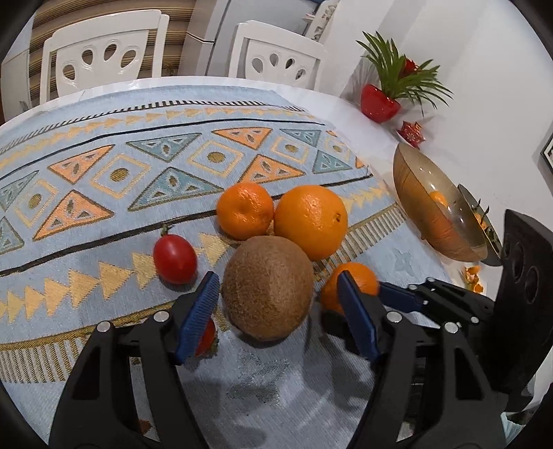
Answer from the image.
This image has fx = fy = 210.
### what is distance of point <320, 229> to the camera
13.7 centimeters

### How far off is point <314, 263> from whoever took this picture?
17.4 centimeters

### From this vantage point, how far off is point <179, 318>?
7.2 centimeters

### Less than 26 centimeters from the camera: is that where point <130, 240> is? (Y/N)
Y

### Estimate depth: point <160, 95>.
25.9 centimeters

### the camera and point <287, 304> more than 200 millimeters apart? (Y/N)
N

